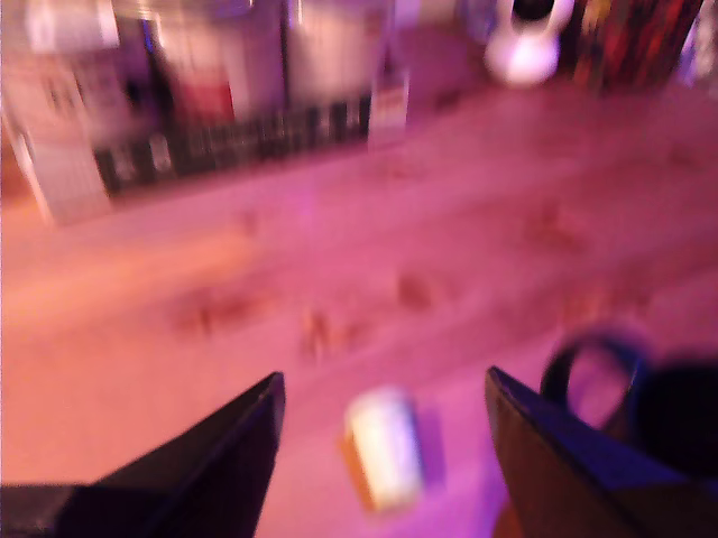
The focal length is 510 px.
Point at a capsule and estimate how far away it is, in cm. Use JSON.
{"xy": [384, 450], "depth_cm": 22.5}
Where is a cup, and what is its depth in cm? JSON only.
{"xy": [679, 420], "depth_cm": 19.0}
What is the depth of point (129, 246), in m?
0.352
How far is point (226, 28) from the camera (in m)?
0.348
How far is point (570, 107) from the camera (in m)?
0.524
